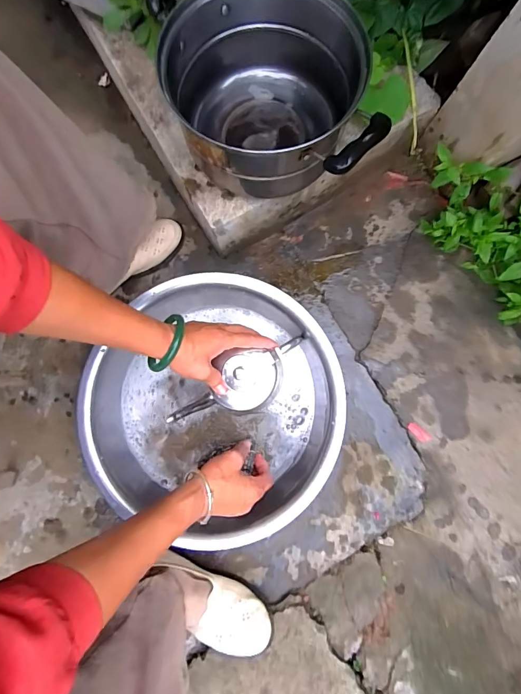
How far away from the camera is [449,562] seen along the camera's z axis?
63.2cm

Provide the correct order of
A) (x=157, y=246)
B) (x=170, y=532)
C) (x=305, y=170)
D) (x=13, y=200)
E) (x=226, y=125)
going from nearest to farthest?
1. (x=13, y=200)
2. (x=170, y=532)
3. (x=305, y=170)
4. (x=226, y=125)
5. (x=157, y=246)

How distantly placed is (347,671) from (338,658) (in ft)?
0.065

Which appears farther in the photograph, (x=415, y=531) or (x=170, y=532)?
(x=415, y=531)

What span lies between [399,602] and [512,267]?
1.850 ft

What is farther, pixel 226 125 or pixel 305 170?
pixel 226 125

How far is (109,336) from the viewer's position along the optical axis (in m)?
0.394

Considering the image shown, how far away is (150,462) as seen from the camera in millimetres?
622

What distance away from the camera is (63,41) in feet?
2.416

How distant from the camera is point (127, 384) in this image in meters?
0.626

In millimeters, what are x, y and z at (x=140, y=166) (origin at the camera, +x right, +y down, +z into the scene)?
(-236, -360, 705)

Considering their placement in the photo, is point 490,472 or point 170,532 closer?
point 170,532

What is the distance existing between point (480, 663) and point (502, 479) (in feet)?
0.892

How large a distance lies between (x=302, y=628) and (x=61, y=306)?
0.598 meters

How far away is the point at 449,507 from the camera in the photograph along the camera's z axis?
64.5 centimetres

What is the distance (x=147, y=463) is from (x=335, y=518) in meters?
0.320

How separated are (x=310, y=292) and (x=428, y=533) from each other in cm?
44.6

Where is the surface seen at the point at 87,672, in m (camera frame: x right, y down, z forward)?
(-0.170, 0.316, 0.402)

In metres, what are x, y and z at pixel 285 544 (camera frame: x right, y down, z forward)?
(0.042, 0.318, 0.648)

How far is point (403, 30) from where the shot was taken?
550 mm

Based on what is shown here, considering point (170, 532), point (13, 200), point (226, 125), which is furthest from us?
point (226, 125)

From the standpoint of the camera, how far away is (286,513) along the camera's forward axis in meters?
0.547

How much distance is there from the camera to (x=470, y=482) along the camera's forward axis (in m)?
0.644
